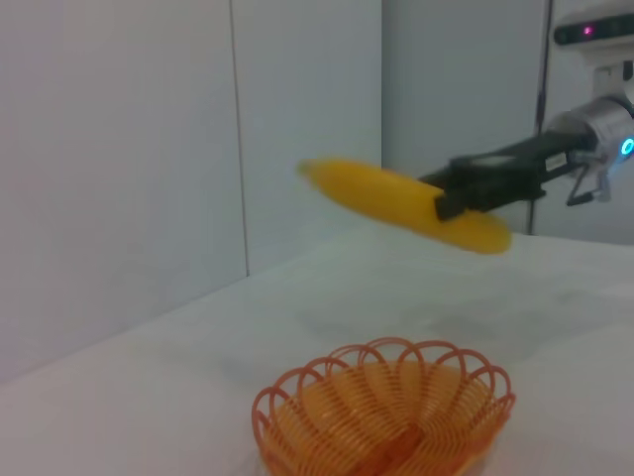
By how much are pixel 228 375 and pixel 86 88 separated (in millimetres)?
270

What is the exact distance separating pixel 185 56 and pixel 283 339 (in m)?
0.298

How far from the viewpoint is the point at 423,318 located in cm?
60.6

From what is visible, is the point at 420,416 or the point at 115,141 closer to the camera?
the point at 420,416

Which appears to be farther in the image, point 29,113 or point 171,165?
point 171,165

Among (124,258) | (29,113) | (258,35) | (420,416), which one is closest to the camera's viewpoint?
(420,416)

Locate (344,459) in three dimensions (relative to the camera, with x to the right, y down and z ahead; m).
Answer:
(0.020, 0.130, 0.360)

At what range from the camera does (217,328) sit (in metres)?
0.597

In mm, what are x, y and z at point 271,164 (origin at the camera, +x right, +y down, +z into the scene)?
(-48, -96, 753)

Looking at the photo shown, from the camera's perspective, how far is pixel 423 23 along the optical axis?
0.956 metres

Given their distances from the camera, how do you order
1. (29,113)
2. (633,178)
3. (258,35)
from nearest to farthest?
(29,113), (258,35), (633,178)

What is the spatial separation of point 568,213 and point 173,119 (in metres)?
0.621

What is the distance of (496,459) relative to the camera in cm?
38.1

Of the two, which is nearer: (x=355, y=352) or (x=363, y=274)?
(x=355, y=352)

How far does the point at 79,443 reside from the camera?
0.413 metres

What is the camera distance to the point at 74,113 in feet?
1.674

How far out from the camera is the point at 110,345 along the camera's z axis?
56.6 centimetres

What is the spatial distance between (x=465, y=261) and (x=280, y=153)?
27.7cm

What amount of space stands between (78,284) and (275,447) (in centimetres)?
27.9

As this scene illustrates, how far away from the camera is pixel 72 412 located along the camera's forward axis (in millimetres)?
455

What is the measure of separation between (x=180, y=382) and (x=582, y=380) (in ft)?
1.045

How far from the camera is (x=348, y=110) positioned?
2.962 ft

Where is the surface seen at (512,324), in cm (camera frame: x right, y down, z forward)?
(19.4, 8.1, 58.4)
